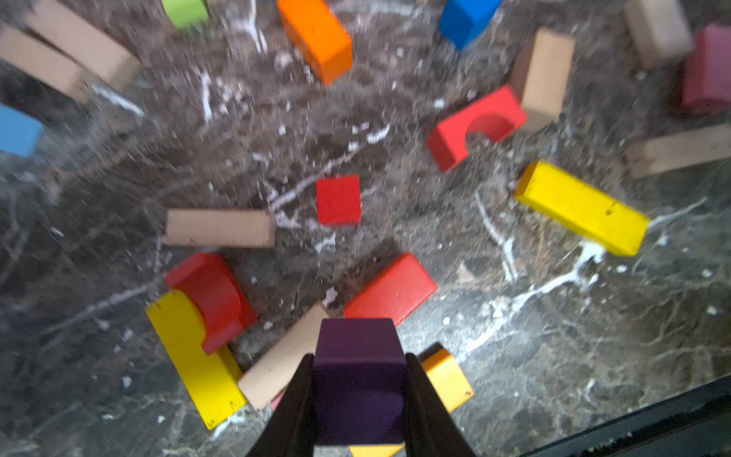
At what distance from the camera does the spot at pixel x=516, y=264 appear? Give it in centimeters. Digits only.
20.2
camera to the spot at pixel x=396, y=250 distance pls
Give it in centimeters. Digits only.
20.2
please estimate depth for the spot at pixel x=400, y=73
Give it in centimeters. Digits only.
21.8
